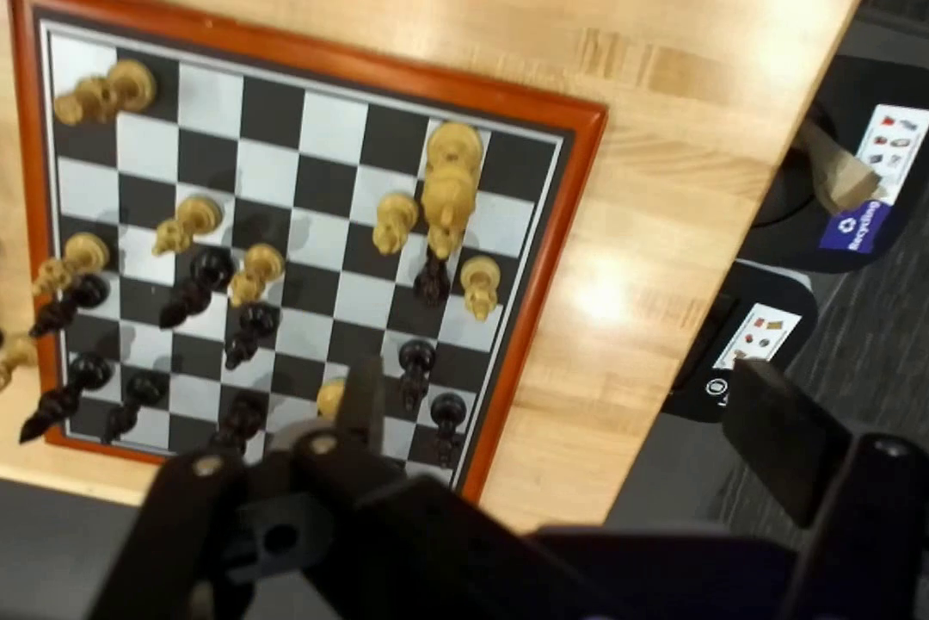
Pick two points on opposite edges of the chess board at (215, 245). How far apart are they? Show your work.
Actual span ≈ 36.1 cm
Endpoints: (29, 208), (537, 310)
Apparent span = √((537 − 29)² + (310 − 208)²) = 518 px
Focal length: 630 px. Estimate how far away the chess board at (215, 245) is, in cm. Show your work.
Depth = focal length × actual span ÷ apparent span = 630 × 36.1 ÷ 518 = 43.9 cm
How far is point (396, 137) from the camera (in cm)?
40.1
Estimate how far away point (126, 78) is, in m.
0.378
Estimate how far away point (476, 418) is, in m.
0.494
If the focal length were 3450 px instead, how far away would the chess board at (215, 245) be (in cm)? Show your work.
Depth = focal length × actual span ÷ apparent span = 3450 × 36.1 ÷ 518 = 240.4 cm
